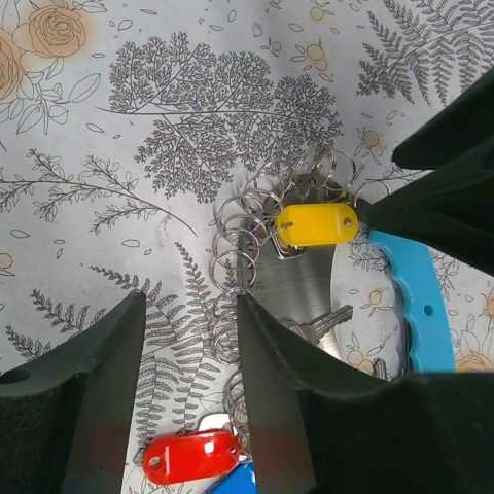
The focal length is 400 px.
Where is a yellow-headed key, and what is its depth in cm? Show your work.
Position in the image: (316, 223)
Endpoints: (315, 203), (318, 245)
Size in pixels = √((318 - 315)² + (245 - 203)²) = 42 px
Actual size ≈ 2.3 cm
Depth = focal length × actual size / size in pixels = 400 × 2.3 / 42 = 21.9 cm
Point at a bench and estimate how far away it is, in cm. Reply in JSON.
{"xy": [23, 134], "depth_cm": 18.6}
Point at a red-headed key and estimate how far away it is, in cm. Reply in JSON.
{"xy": [195, 458], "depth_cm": 19.3}
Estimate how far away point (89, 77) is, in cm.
19.6
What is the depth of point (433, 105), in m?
0.248
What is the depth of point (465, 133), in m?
0.186
